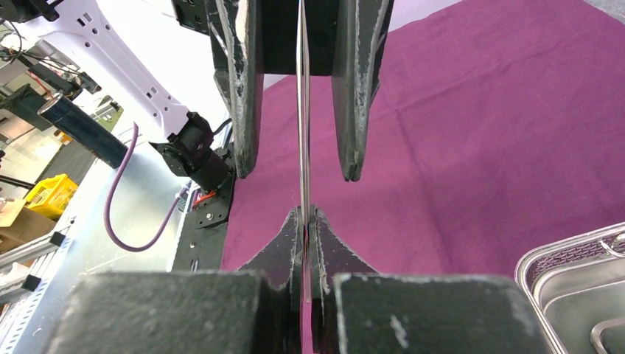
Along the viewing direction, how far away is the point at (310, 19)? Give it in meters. The point at (310, 19) appears at a camera distance of 0.146 meters.
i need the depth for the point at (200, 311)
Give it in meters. The point at (200, 311) lies at roughly 0.032 meters from the camera.
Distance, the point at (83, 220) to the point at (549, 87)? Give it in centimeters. As the crow flies, the point at (83, 220) to the point at (549, 87) is 94.1 centimeters.
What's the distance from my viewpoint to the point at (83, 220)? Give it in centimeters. From the viewpoint of this photo, the point at (83, 220) is 75.4 centimeters away.
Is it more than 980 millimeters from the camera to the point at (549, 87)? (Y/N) N
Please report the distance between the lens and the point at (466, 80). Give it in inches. In camera coordinates, the point at (466, 80) has a depth of 18.5 inches.
